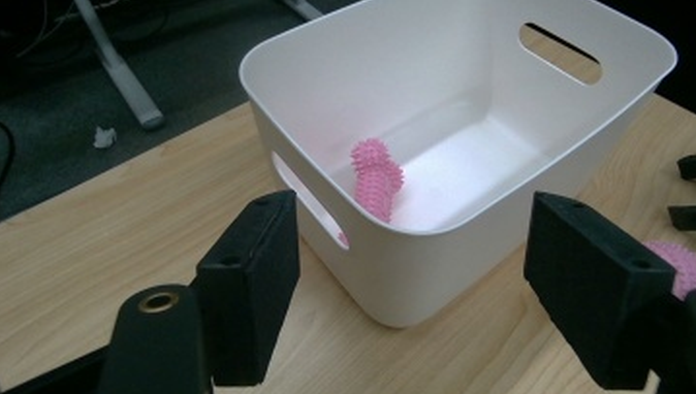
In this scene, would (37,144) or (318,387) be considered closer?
(318,387)

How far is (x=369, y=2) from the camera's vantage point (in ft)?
1.01

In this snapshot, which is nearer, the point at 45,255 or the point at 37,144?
the point at 45,255

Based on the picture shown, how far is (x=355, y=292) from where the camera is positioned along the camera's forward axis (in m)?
0.29

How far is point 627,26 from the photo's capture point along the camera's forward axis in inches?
11.47

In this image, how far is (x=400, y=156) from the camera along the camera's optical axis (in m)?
0.40

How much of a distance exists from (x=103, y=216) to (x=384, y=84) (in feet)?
0.89

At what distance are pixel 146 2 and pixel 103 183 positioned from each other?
175.0 cm

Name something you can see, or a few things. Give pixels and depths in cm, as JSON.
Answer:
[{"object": "tub", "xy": [464, 90], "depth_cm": 42.9}]

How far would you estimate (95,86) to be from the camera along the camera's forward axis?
4.874ft

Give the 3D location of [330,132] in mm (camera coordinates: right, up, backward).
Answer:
(-15, 55, -366)

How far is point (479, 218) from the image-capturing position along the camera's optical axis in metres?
0.20

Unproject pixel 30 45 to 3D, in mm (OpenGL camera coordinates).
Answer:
(-1149, 548, -1587)

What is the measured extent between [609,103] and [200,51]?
5.155 ft

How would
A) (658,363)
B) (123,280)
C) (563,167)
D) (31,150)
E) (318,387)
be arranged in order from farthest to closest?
(31,150) > (123,280) > (318,387) > (563,167) > (658,363)

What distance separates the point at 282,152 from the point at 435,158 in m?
0.20

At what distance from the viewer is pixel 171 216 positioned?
374 mm

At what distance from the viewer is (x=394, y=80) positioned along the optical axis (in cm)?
37.7
